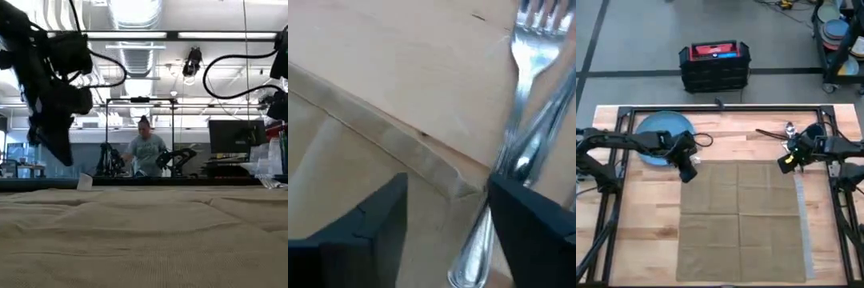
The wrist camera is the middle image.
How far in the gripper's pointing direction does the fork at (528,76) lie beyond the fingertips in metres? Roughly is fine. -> 0.05
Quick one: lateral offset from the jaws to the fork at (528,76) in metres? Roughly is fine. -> 0.04 right
